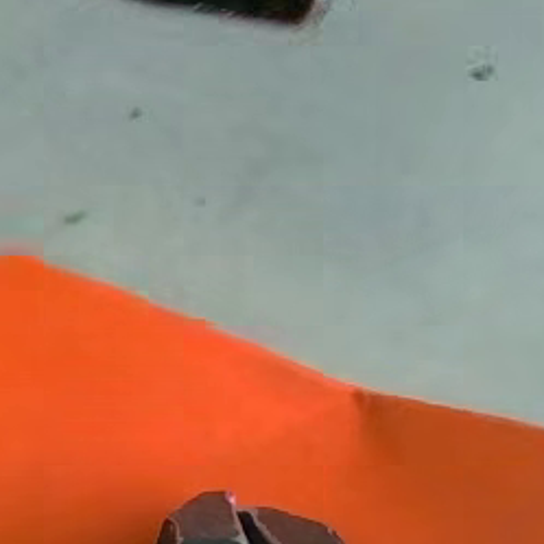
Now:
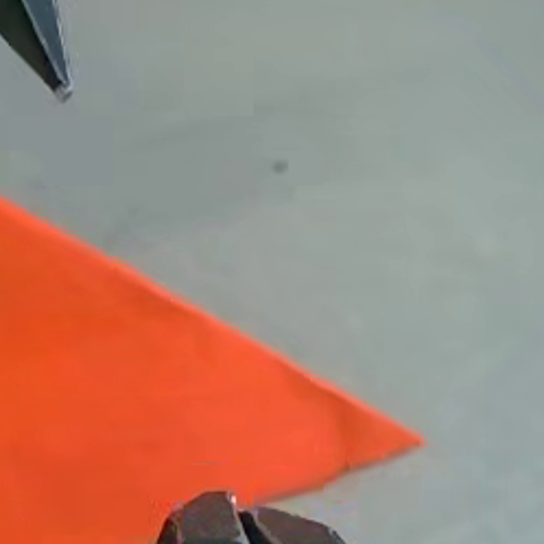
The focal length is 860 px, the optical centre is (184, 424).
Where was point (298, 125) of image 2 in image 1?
[526, 32]
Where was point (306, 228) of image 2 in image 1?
out of view
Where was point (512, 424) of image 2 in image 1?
out of view
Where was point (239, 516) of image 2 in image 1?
on the gripper
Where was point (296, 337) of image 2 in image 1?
out of view
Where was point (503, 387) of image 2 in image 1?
out of view
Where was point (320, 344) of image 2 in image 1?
out of view
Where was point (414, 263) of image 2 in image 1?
out of view
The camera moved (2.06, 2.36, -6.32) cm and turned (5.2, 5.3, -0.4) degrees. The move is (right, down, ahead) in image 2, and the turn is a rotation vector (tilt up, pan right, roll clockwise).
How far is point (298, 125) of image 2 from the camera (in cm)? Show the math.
Same point in image 1: (526, 32)
Lens distortion: small
With the camera's turn undone = (526, 32) rotated by (-5.2, -5.3, 0.4) degrees = (429, 135)
Parallax in x = 429 - 298 = 131 px
Pixels from centre = 429 - 184 = 245 px
Depth = (focal length * move right - pixels from centre * move ahead) / parallax = (860 * 2.06 - 245 * (-6.32)) / 131 = (1771.6 - (-1548.4)) / 131 = 3320 / 131 = 25.3 cm
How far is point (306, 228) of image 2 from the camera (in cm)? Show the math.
Same point in image 1: out of view, so can't triangulate
Depth ≈ 21.8 cm
